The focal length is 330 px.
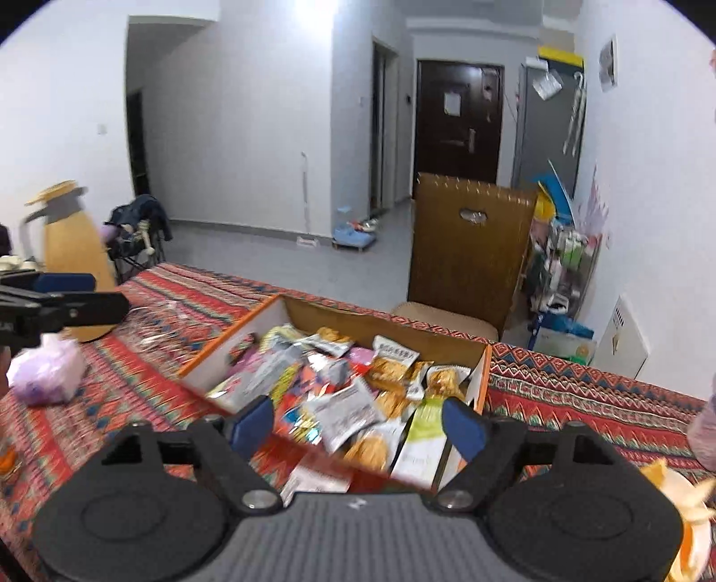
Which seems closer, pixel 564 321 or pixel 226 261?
pixel 564 321

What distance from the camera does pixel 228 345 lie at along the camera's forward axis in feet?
1.39

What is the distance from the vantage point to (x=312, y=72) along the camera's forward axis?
2.11 m

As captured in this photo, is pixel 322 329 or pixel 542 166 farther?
pixel 542 166

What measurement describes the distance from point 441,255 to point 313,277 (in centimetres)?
146.8

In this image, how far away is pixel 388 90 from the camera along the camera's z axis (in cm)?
312.4

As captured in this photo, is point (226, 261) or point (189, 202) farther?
point (189, 202)

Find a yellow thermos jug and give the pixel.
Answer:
[72, 255]

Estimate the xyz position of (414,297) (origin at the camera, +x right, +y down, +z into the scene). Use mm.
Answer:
(194, -94, 1167)

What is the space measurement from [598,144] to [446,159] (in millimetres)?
2838

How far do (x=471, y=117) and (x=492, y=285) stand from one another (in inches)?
150.64

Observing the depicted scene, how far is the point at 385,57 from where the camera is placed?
2887 millimetres

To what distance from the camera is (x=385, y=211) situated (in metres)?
3.96

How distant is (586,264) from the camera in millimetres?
1520

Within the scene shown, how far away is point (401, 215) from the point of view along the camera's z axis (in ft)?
12.60

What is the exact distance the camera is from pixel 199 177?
3.14 metres

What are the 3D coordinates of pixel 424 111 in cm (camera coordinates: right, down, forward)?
(89.5, -289.3, 382.1)

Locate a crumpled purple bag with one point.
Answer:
(46, 369)

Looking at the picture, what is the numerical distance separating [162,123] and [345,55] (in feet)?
7.86
